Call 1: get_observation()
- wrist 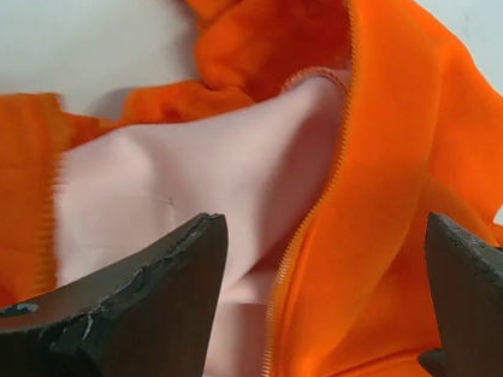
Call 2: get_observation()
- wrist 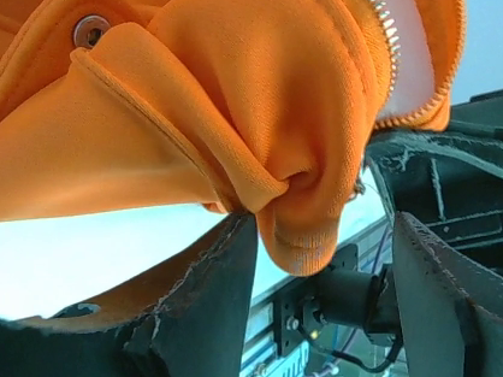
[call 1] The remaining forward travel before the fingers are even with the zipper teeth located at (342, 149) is 0.065 m.
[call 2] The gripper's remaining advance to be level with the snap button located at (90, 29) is 0.060 m.
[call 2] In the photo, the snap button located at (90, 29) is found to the left of the gripper.
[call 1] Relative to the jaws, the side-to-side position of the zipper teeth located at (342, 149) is 0.008 m to the right.
